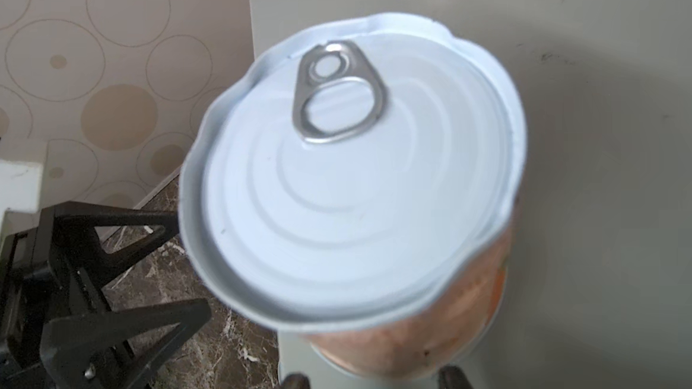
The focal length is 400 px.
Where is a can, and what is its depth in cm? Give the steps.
Pixel: (352, 170)
Edge pixels: (287, 331), (448, 30)
Size in pixels = sqrt((448 - 287)^2 + (331 - 30)^2) = 341 px
Real size: about 6.9 cm
Distance from the camera = focal length * real size / size in pixels = 400 * 6.9 / 341 = 8.1 cm
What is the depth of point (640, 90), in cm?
14.7
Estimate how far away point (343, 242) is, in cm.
7.5
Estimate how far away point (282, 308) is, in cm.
7.1
